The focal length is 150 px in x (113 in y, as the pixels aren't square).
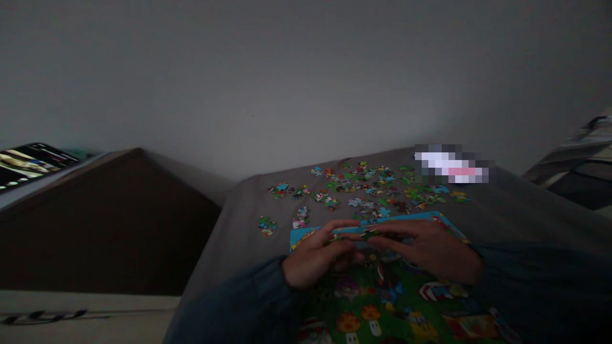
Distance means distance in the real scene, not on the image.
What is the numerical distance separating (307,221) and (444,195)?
30.5 cm

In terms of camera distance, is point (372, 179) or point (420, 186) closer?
point (420, 186)

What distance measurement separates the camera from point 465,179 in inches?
14.59

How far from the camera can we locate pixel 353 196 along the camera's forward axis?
0.37m

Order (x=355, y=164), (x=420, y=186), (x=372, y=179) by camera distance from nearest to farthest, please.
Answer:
(x=420, y=186) < (x=372, y=179) < (x=355, y=164)

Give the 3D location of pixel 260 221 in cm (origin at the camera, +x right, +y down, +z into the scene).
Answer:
(-11.6, 15.4, 36.0)

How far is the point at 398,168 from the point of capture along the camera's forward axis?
0.42m

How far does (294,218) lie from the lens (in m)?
0.35

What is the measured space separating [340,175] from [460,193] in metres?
0.26

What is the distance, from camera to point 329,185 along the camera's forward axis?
41.8 centimetres

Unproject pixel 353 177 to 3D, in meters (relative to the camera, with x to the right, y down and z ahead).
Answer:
(0.122, 0.018, 0.432)

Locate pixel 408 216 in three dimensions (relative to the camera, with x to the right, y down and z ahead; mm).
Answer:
(193, 116, 303)

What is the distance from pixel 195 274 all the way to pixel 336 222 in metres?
0.30

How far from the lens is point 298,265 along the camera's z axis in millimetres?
182

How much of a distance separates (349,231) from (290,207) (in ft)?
0.51

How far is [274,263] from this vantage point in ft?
0.65

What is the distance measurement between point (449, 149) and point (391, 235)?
506 millimetres

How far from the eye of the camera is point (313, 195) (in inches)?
15.59

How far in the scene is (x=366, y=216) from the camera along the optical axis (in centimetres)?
32.3

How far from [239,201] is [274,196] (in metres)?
0.11

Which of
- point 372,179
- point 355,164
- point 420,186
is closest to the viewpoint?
point 420,186

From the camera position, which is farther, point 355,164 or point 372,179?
point 355,164
